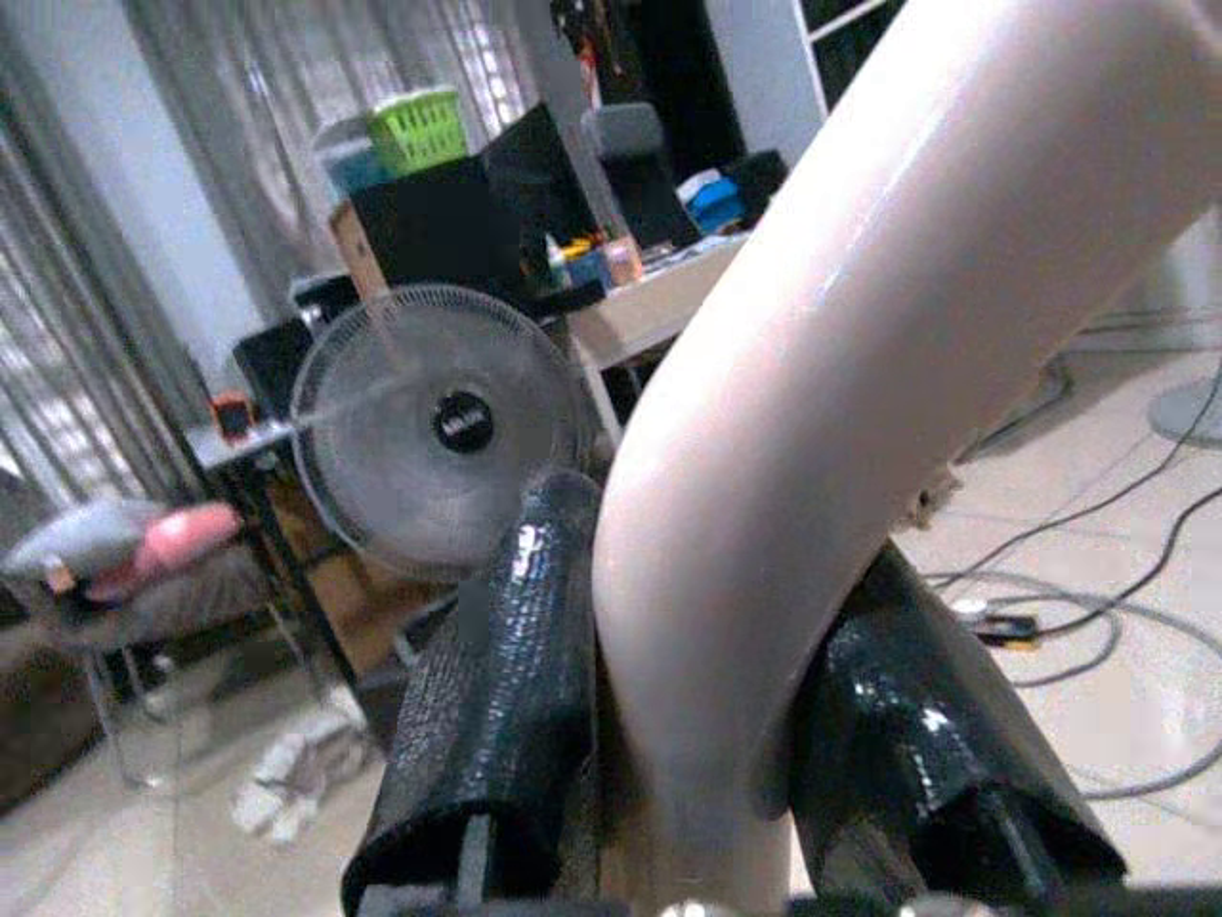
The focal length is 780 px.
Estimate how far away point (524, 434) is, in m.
1.114
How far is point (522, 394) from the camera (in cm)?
112.1
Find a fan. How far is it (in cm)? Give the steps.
Pixel: (434, 400)
Opposite edges: (329, 524), (526, 319)
Apparent size = sqrt((526 - 329)^2 + (524 - 319)^2) = 284 px
Physical size: about 40.2 cm
Distance from the camera = focal length * physical size / apparent size = 780 * 40.2 / 284 = 110.4 cm
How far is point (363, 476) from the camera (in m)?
1.017
